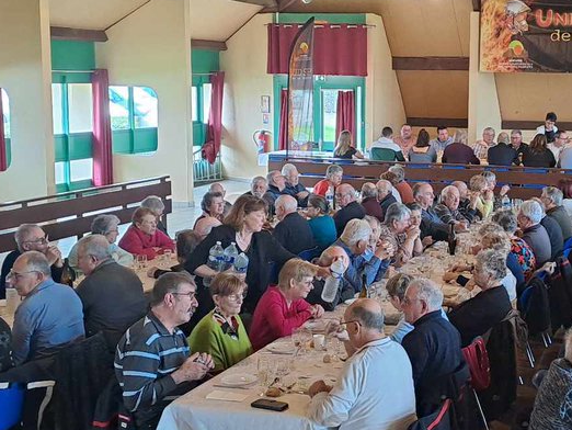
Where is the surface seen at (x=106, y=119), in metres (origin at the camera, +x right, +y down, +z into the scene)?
(-2.83, -1.55, 15.47)

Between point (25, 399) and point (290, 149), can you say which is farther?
point (290, 149)

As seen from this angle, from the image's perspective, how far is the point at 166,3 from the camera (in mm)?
14810

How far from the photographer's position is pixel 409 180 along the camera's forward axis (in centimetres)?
1342

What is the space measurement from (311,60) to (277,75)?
797 mm

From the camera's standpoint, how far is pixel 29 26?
11.9 meters

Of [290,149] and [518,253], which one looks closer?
[518,253]

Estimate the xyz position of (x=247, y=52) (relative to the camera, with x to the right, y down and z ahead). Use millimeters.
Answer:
(-707, -3074, 17699)

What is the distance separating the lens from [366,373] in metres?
4.03

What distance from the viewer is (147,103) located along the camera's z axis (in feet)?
51.4

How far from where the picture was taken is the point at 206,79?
17652 millimetres

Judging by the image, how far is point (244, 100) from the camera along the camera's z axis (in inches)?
703

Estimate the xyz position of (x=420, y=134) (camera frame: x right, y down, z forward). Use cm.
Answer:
(247, -149, 1686)

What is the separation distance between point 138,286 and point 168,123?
31.6 ft

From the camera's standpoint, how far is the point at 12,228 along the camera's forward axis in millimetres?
9740

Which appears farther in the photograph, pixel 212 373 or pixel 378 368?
pixel 212 373

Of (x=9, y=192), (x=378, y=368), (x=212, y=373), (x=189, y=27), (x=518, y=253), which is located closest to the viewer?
(x=378, y=368)

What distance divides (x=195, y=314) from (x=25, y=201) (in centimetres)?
374

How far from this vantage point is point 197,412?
4320mm

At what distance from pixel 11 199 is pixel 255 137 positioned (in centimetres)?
623

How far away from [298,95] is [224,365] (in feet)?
40.6

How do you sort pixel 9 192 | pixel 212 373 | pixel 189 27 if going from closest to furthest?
1. pixel 212 373
2. pixel 9 192
3. pixel 189 27

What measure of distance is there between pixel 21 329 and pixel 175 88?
1011 cm
